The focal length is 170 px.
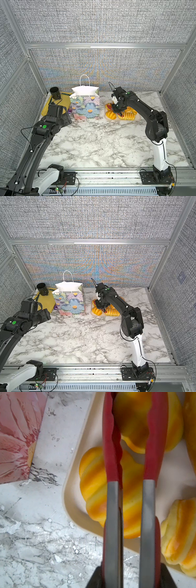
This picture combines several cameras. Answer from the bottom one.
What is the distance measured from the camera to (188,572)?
0.471 ft

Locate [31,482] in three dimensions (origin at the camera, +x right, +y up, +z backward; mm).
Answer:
(-74, 8, -209)

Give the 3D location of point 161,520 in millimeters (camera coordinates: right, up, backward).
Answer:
(70, -31, -175)

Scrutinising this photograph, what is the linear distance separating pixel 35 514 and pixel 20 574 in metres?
0.079

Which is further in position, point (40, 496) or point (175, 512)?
point (40, 496)

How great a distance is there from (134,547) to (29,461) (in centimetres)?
14.3

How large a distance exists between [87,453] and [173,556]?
0.400 feet

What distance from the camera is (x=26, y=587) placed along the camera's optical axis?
0.238 m

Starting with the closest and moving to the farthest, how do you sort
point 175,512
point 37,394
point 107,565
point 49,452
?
point 107,565, point 175,512, point 37,394, point 49,452

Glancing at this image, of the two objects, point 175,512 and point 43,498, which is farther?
point 43,498

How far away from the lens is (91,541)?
204 mm

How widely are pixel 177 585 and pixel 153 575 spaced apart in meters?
0.147

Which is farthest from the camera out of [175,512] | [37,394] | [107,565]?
[37,394]

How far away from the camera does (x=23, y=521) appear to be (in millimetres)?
221

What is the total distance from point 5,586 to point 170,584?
0.239 m

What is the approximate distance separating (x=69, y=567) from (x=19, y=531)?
0.073 meters

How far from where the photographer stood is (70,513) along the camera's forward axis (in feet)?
0.620

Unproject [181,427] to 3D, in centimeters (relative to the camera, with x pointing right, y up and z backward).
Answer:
(6.9, 4.9, -12.6)

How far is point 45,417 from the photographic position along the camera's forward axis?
189mm

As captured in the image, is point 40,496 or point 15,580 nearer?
point 40,496

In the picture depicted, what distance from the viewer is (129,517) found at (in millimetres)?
137

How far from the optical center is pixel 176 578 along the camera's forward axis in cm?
18.5

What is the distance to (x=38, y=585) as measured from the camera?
233mm
